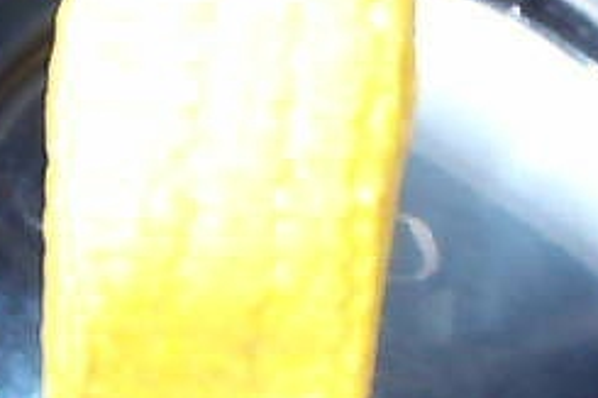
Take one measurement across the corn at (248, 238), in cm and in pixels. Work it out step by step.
Physical span: about 3.6 cm
Opposite edges: (47, 226), (385, 247)
Span in pixels = sqrt((385 - 47)^2 + (247 - 226)^2) = 339 px
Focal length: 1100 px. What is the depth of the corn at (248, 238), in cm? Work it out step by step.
Depth = focal length * physical span / span in pixels = 1100 * 3.6 / 339 = 11.7 cm
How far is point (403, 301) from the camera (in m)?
0.184
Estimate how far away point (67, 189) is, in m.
0.116
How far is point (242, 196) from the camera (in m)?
0.112
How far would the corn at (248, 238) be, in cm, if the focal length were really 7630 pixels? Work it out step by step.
Depth = focal length * physical span / span in pixels = 7630 * 3.6 / 339 = 81.0 cm
